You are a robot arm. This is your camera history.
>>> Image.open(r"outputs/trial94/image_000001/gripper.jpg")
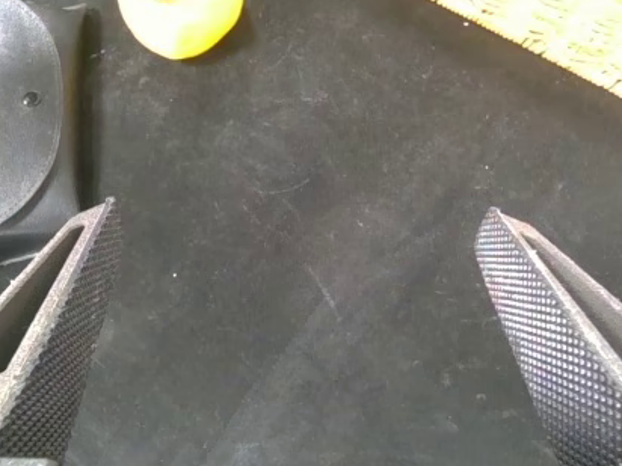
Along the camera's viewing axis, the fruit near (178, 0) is 10 inches out.
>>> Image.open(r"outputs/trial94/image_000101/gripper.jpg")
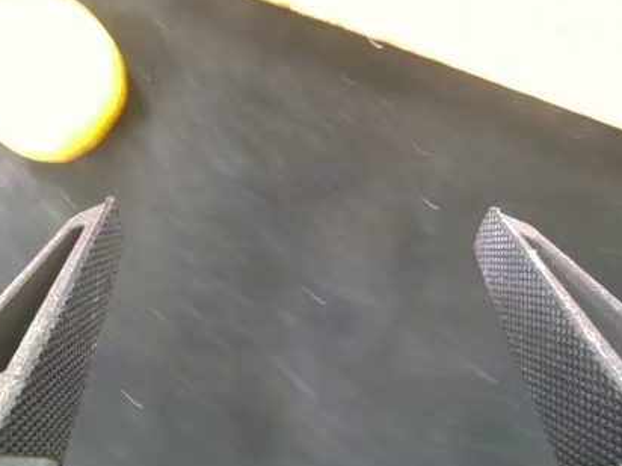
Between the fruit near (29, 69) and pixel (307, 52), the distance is 5 inches.
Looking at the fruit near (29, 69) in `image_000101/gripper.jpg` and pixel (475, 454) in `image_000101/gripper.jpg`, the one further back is pixel (475, 454) in `image_000101/gripper.jpg`.
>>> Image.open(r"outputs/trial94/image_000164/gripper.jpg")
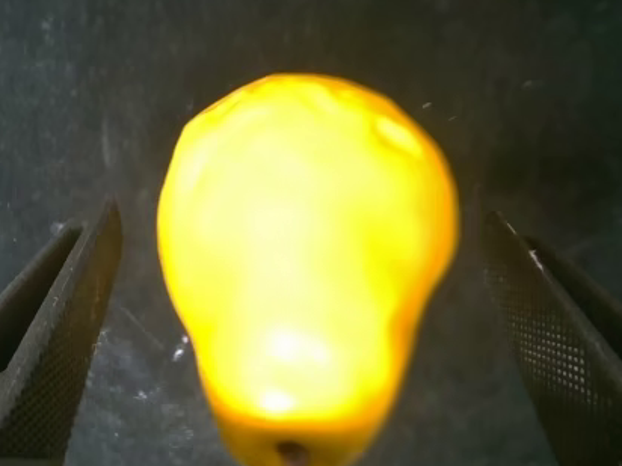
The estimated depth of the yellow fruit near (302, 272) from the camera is 3 inches.
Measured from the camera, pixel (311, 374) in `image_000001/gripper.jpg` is 10 inches away.
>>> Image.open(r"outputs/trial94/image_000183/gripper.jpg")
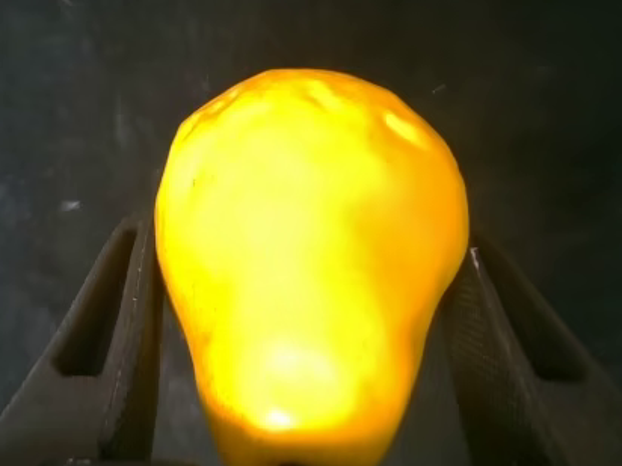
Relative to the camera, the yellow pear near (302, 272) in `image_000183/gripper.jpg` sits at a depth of 3 inches.
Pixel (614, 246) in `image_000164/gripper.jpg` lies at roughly 6 inches from the camera.
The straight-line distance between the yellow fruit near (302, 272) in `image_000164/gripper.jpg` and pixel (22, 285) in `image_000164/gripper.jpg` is 2 inches.
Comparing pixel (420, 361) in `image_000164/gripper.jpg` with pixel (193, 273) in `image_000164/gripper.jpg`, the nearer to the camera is pixel (193, 273) in `image_000164/gripper.jpg`.
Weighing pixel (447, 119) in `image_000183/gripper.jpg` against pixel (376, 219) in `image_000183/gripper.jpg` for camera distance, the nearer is pixel (376, 219) in `image_000183/gripper.jpg`.
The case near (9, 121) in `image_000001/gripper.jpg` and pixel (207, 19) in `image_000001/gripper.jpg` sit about 5 inches from each other.
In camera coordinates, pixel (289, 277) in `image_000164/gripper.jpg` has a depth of 3 inches.
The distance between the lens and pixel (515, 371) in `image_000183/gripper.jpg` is 3 inches.
